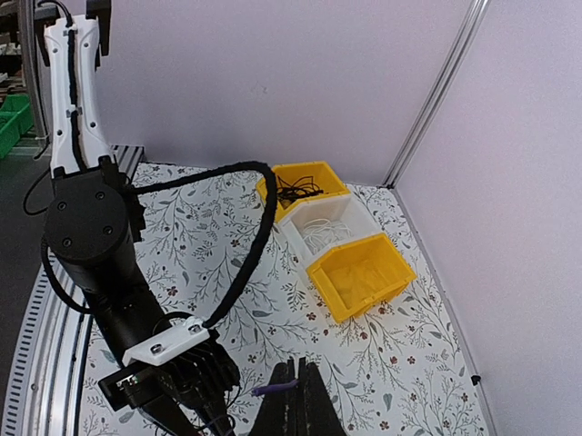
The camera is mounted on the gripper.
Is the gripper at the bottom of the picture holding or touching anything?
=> It appears to have a small, thin purple item at its fingertips.
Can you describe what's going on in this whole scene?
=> A black and white robot arm reaches over a table covered with a white floral-patterned sheet. Three small open bins, two yellow and one white, stand in a row near a plain pale wall. The dark tips of a gripper show at the bottom, along with a small purple item.
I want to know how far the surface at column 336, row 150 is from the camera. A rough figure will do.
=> About 84 cm from the camera.
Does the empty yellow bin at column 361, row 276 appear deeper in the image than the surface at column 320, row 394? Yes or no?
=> yes
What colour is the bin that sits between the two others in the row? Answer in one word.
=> White
